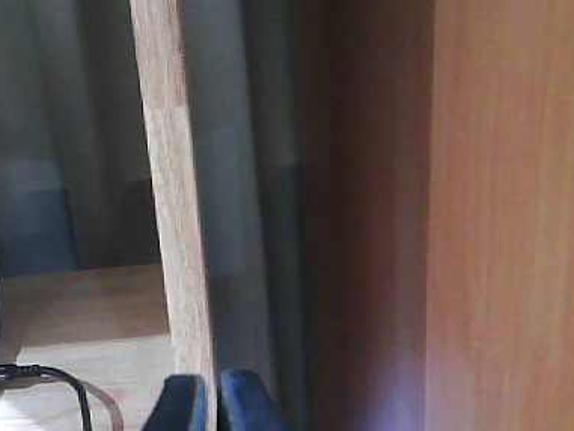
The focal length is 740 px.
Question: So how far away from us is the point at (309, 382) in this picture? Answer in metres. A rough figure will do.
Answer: 0.79 metres

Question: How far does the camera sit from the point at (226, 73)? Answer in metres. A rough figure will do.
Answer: 0.66 metres

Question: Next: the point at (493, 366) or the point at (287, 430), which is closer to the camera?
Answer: The point at (287, 430)

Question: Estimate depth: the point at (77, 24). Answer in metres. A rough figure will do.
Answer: 0.63 metres

